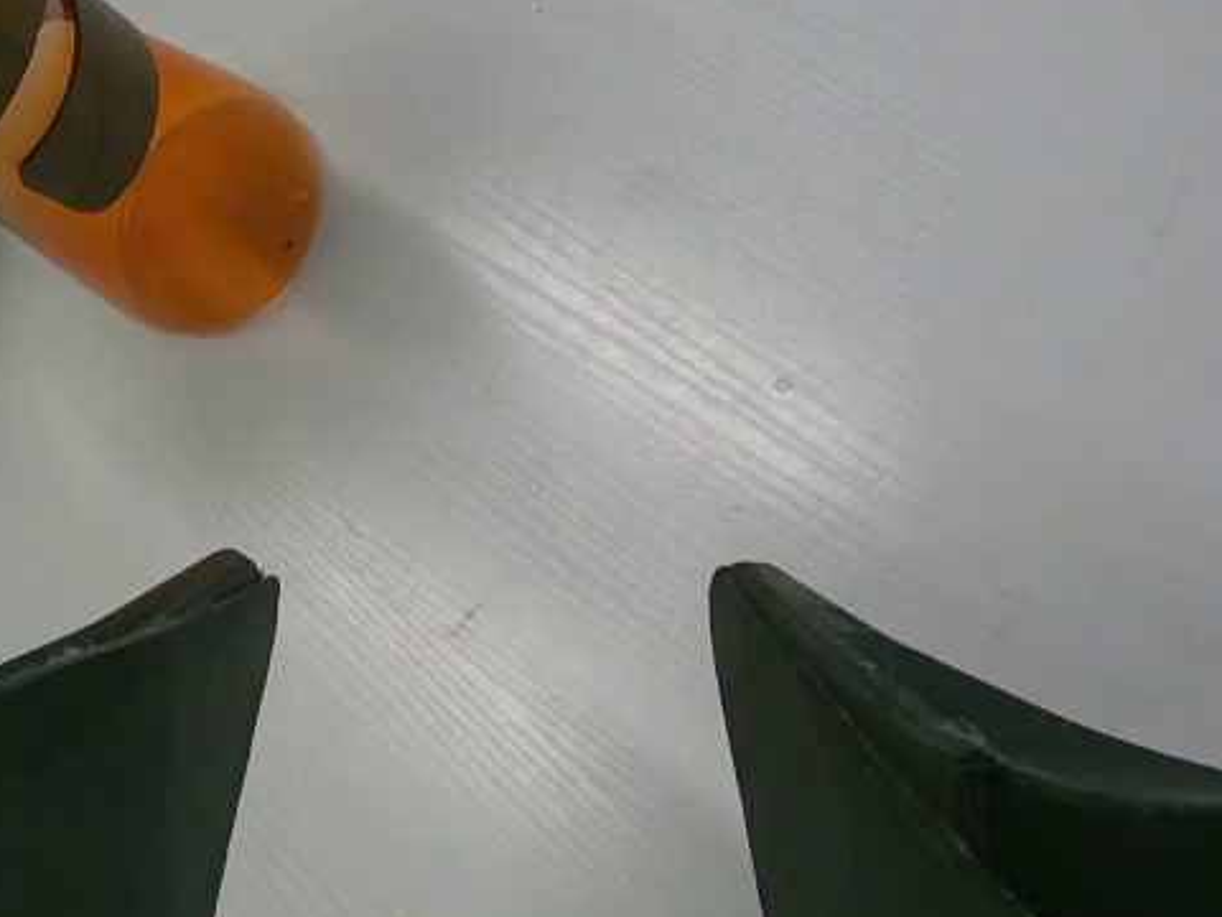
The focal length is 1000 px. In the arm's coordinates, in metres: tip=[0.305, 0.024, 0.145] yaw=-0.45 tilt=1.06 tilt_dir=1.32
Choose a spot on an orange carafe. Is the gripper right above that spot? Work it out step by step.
Orange carafe: pixel (210, 233)
Spot straight below the gripper: (662, 593)
Offset right in the picture ≈ -0.126 m
Offset up in the picture ≈ 0.106 m
Picture right, in the arm's axes = (cos(yaw), sin(yaw)) = (cos(-0.45), sin(-0.45)) = (0.900, -0.435)
Picture up, in the arm's axes = (-sin(yaw), cos(yaw)) = (0.435, 0.900)
Move = offset right × picture right + offset up × picture up = -0.126 × (0.900, -0.435) + 0.106 × (0.435, 0.900) = (-0.067, 0.150) m
Goal = tip + move = (0.305, 0.024) + (-0.067, 0.150) = (0.238, 0.174) m
Distance to move = √((-0.067)² + 0.150²) = 0.164 m
Lined up (within 0.02 m)? 0.164 ≥ 0.02, so no
